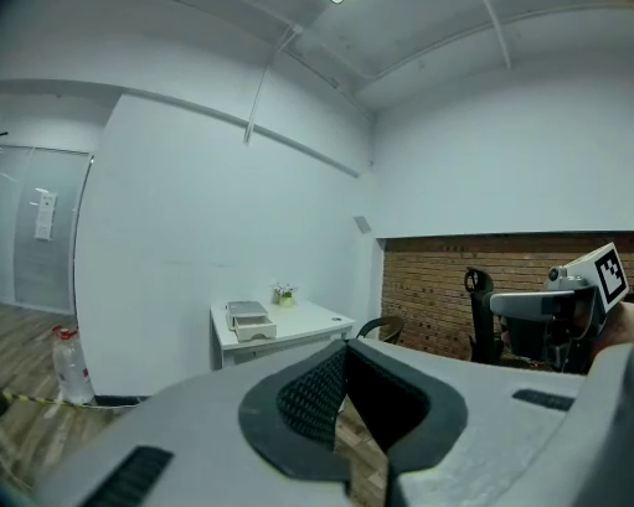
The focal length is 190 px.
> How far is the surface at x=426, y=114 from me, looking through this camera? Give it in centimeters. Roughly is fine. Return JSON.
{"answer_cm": 151}
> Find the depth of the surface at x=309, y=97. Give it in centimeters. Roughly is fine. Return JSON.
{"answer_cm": 155}
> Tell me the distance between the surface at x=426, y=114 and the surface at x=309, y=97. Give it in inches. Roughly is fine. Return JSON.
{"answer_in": 49}
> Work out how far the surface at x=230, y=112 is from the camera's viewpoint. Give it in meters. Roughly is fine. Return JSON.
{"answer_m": 1.17}
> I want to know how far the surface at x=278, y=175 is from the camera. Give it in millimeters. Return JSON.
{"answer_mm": 1491}
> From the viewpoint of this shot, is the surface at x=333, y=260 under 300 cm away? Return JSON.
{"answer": true}
